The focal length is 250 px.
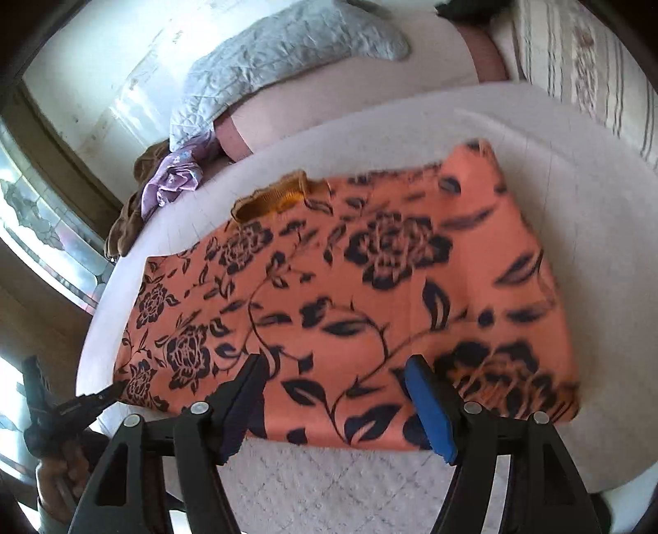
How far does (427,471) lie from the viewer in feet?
0.39

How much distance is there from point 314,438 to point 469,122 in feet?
1.58

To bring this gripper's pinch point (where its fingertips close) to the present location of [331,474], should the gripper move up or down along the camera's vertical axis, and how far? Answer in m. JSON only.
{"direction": "down", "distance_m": 0.094}

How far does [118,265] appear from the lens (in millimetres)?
606

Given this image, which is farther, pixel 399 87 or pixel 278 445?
pixel 399 87

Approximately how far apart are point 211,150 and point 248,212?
48.0 centimetres

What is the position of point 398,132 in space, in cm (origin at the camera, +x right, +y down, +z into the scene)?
(11.8, -26.3, 36.7)

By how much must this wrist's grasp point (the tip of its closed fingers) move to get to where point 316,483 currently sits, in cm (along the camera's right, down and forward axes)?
(-1.1, 10.3, 0.8)

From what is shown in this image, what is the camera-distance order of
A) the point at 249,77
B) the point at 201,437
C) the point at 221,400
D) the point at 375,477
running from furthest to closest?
the point at 249,77 > the point at 375,477 > the point at 221,400 > the point at 201,437

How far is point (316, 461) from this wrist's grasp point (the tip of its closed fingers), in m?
0.09

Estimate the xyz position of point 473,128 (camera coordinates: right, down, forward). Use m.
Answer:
(0.231, -0.252, 0.301)

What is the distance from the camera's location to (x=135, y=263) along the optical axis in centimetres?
52.0

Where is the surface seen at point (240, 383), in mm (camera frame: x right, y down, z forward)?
(-35, 39, 90)

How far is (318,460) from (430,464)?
0.08 meters

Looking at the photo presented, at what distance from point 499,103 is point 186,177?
2.598 feet

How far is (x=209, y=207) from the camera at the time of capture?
1.540ft

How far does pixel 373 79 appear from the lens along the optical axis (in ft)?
1.41

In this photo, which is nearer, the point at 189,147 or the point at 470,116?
the point at 470,116

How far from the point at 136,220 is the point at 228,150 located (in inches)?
15.11

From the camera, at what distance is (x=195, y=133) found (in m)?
0.52

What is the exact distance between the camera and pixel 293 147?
0.48 m

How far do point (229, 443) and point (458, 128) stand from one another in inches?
18.24

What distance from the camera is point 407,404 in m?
0.11

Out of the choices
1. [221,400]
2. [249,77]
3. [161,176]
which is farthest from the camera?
[161,176]

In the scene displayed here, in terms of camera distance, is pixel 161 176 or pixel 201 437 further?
pixel 161 176

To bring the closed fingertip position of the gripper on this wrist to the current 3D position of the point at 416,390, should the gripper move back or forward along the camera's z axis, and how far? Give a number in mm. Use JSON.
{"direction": "back", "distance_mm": 33}

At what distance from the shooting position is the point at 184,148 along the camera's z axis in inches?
20.98
